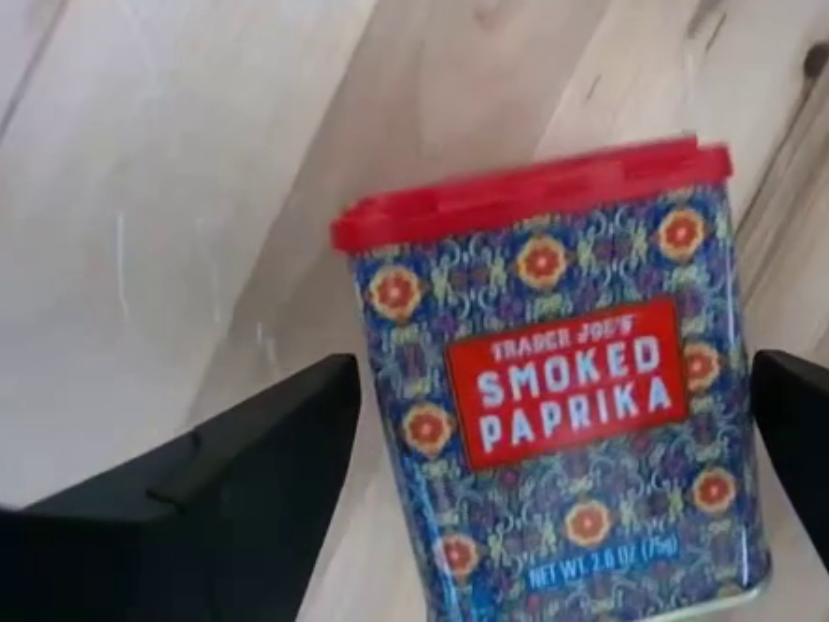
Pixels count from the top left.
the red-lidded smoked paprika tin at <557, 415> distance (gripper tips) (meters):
0.016
